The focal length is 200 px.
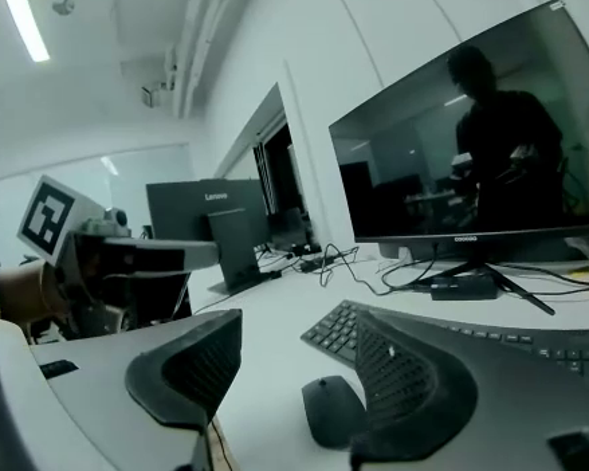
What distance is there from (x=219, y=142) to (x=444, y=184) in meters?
2.540

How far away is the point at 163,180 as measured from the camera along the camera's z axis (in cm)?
254.1

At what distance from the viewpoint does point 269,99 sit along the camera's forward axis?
1201mm

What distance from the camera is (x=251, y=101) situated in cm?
136.3

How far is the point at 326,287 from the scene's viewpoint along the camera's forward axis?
1.917 feet

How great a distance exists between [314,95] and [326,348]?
101.0cm

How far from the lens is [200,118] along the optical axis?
8.963ft

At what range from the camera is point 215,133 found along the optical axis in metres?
2.365

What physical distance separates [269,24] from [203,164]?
2265 millimetres

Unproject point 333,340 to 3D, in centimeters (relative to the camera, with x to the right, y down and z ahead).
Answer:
(6.5, 17.7, 32.5)

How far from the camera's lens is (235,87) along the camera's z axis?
61.57 inches

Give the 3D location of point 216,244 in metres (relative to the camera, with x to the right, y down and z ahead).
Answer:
(-0.074, 0.010, 0.187)

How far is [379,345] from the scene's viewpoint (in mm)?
78

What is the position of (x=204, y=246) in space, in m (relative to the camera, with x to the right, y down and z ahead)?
(-0.082, 0.011, 0.176)

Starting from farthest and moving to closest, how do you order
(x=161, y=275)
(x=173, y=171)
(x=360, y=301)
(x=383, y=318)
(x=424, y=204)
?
(x=173, y=171) > (x=360, y=301) > (x=424, y=204) > (x=161, y=275) > (x=383, y=318)

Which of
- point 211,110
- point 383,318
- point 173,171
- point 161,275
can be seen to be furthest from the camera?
point 173,171

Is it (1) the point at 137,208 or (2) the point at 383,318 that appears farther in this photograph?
(1) the point at 137,208

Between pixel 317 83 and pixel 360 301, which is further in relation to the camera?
pixel 317 83

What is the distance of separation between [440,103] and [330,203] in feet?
2.229

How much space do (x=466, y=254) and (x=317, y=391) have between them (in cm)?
45.1

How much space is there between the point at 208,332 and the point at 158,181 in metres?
3.198

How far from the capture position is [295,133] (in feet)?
3.293

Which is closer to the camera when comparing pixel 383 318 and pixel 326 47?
pixel 383 318
